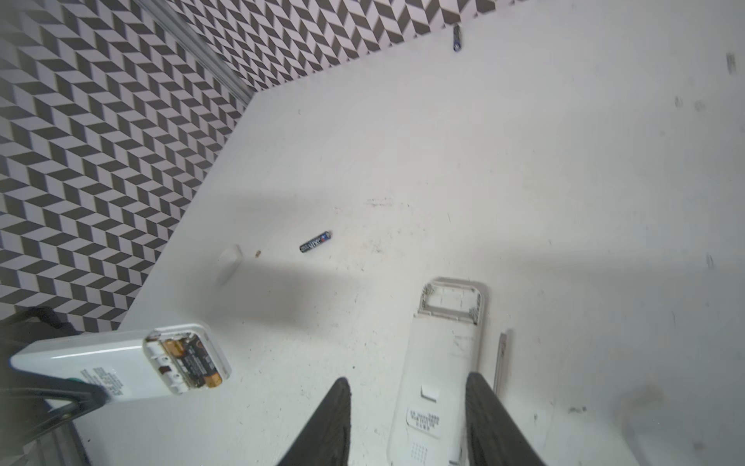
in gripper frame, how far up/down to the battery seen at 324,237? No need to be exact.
45 millimetres down
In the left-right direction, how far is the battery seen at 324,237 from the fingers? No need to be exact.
87 millimetres left
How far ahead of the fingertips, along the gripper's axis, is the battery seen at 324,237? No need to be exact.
226 millimetres
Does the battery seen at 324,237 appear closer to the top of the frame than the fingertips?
yes
